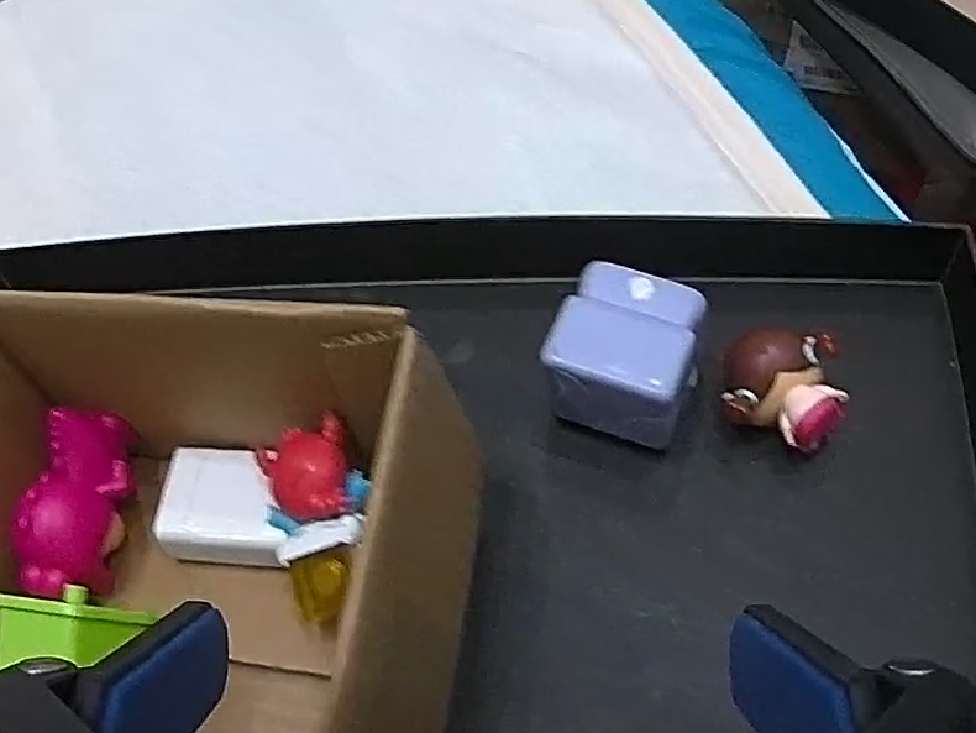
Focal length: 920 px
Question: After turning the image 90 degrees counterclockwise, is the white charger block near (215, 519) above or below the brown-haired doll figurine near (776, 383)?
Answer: below

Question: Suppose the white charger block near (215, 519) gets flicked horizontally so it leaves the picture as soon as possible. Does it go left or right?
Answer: left

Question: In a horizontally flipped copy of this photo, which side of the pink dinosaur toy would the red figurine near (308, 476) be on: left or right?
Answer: left

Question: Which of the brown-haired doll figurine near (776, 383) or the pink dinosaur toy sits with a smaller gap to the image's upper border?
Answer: the brown-haired doll figurine

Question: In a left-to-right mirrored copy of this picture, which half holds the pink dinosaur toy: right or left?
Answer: right

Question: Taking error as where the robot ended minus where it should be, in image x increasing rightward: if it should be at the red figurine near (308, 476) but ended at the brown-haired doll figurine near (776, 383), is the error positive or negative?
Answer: positive

